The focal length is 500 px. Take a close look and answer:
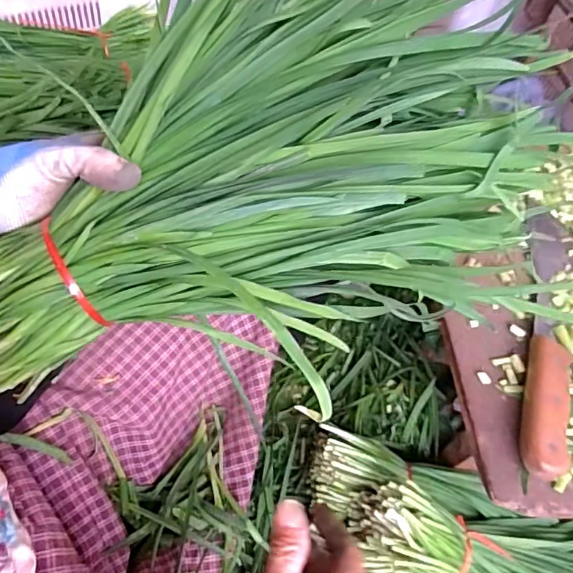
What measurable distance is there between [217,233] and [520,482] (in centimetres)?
29.2

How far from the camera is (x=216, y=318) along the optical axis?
50.3 cm

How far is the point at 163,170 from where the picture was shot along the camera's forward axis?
323 mm

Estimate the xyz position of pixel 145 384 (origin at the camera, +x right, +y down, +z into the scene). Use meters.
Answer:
(-0.137, 0.094, 0.458)

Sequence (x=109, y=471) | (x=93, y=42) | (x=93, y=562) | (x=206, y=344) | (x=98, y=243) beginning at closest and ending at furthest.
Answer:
(x=98, y=243)
(x=93, y=562)
(x=109, y=471)
(x=206, y=344)
(x=93, y=42)

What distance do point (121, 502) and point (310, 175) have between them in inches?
13.33

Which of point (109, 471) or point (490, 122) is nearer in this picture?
point (490, 122)

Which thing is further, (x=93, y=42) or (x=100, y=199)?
(x=93, y=42)

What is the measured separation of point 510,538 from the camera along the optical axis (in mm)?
601

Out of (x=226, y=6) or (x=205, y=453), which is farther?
(x=205, y=453)

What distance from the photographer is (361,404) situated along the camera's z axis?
30.06 inches

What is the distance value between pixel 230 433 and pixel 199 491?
6.4cm

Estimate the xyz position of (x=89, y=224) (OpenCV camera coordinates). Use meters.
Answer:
(-0.131, -0.039, 0.314)

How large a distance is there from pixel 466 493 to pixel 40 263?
22.70 inches

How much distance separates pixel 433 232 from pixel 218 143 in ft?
0.491

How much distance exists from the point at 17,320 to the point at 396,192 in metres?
0.260

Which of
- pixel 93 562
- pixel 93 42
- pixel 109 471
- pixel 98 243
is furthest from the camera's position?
pixel 93 42

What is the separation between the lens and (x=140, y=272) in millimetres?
320

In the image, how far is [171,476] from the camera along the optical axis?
47.9 cm

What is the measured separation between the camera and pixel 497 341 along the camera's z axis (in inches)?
18.49

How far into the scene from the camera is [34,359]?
0.323 m

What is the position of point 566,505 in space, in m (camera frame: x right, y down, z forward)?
(0.202, 0.164, 0.392)

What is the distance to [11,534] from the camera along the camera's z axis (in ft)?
0.801
